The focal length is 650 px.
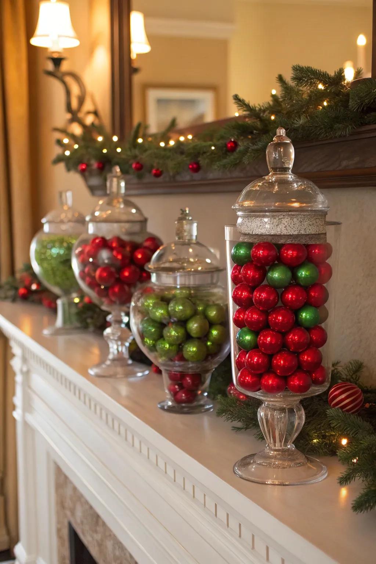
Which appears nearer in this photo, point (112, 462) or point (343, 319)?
point (343, 319)

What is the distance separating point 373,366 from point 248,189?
386mm

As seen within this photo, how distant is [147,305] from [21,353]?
40.9 inches

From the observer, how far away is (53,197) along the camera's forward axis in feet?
8.89

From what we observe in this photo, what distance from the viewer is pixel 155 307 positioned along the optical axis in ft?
3.39

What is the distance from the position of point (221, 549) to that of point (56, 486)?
1.12 metres

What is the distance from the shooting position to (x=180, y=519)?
3.28 ft

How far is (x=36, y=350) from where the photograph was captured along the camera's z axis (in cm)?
159

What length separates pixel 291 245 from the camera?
28.9 inches

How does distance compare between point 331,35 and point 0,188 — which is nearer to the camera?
point 331,35

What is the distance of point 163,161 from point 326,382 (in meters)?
0.79

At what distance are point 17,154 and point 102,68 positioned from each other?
788 millimetres

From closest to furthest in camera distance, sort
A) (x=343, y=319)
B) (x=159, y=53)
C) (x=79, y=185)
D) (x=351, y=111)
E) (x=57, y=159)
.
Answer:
(x=351, y=111) < (x=343, y=319) < (x=159, y=53) < (x=57, y=159) < (x=79, y=185)

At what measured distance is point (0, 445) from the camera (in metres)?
2.80

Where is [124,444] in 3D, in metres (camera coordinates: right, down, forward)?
(-0.12, 0.30, 1.20)

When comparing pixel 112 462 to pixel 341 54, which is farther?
pixel 112 462

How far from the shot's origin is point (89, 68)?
2.23 m

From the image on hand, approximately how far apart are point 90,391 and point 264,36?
2.45ft

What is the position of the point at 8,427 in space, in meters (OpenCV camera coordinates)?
(-0.77, 0.62, 2.79)

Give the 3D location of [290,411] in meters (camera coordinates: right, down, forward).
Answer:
(0.13, 0.16, 0.81)

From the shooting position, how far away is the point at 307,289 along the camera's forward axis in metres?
0.75

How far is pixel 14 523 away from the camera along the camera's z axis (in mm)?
2805

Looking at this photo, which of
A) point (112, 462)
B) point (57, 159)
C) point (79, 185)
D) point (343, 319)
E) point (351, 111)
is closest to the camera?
point (351, 111)
